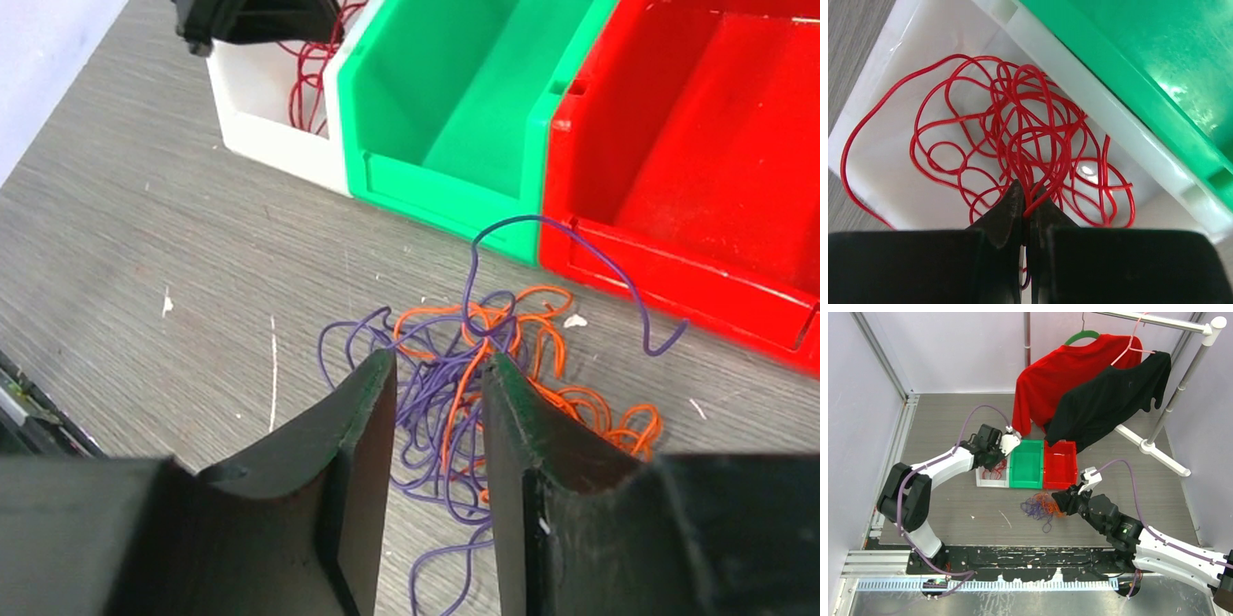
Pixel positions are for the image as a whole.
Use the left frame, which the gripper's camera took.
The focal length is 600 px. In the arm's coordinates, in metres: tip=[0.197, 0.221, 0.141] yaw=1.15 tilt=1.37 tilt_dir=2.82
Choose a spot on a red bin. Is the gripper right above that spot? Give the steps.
Red bin: pixel (765, 134)
Where the gripper would land: (569, 459)
Gap right in the image ≈ 0.106 m
Gap up in the image ≈ 0.133 m
Image right, in the arm's axes = (cos(yaw), sin(yaw)) = (cos(1.15), sin(1.15)) = (0.408, 0.913)
Image up, in the arm's axes = (-sin(yaw), cos(yaw)) = (-0.913, 0.408)
Move = gap right · image right + gap up · image up = 0.106 · (0.408, 0.913) + 0.133 · (-0.913, 0.408) = (-0.078, 0.151) m
New position = tip + move = (0.197, 0.221) + (-0.078, 0.151) = (0.119, 0.372) m
Length of the move = √((-0.078)² + 0.151²) = 0.170 m
Lined up (within 0.02 m)? 0.170 ≥ 0.02, so no
